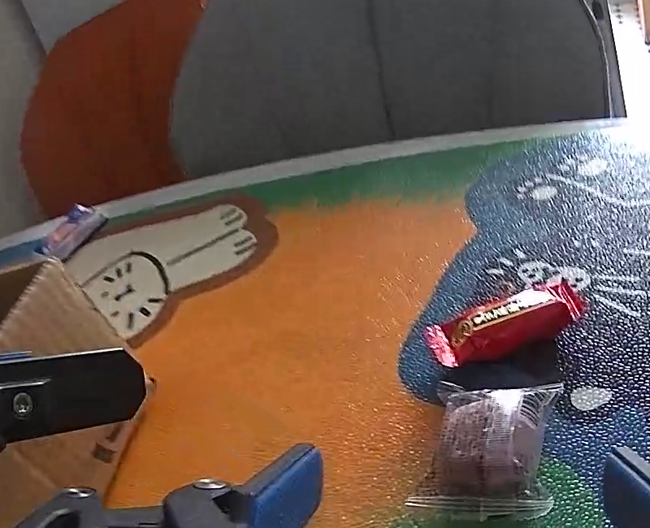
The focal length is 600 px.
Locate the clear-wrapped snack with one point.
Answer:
[491, 448]

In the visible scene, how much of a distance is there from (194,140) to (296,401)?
44.9cm

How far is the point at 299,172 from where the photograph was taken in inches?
19.15

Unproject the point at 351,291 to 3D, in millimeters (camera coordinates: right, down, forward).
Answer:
(15, 15, 343)

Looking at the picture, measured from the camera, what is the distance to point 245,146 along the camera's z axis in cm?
66.7

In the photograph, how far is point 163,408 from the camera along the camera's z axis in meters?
0.328

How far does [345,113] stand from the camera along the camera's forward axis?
0.658 meters

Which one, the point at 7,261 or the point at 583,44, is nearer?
the point at 583,44

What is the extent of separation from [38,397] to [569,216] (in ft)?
0.945

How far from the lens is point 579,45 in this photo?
1.554 ft

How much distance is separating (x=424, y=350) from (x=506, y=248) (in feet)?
0.264

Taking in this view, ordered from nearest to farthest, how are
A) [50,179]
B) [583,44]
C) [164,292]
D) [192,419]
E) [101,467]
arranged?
[101,467] < [192,419] < [164,292] < [583,44] < [50,179]

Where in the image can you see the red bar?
(507, 322)

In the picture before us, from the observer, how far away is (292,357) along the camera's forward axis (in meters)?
0.319

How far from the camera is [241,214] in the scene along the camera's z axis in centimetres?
46.8

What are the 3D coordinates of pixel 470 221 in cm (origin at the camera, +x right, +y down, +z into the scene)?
(8.6, -2.6, 35.2)

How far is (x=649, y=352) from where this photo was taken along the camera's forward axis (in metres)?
0.232

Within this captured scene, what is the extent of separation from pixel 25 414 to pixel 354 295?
23.4 centimetres

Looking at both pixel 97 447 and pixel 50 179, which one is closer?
pixel 97 447
